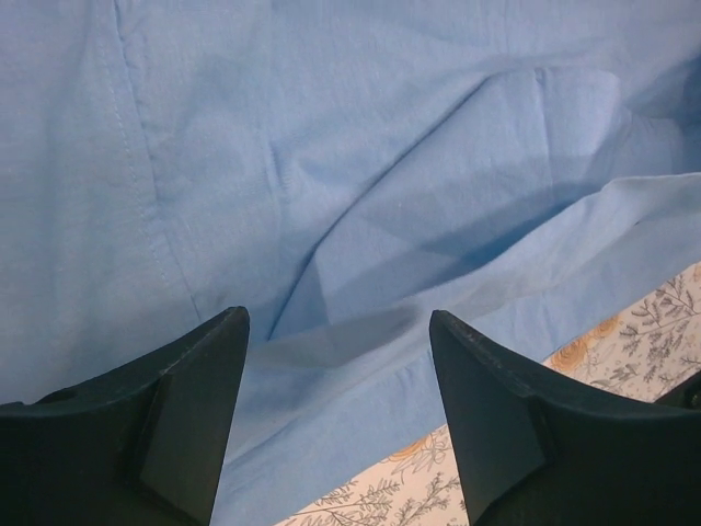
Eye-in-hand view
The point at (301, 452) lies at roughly 22.0 cm from the camera.
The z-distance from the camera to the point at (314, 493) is 23.4 cm.
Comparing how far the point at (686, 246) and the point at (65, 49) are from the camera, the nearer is the point at (65, 49).
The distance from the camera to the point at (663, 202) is 29.2 cm.
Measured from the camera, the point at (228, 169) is 17.6 cm away.
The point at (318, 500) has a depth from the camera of 23.7 cm.
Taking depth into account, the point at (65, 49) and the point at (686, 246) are 41.5 cm apart.
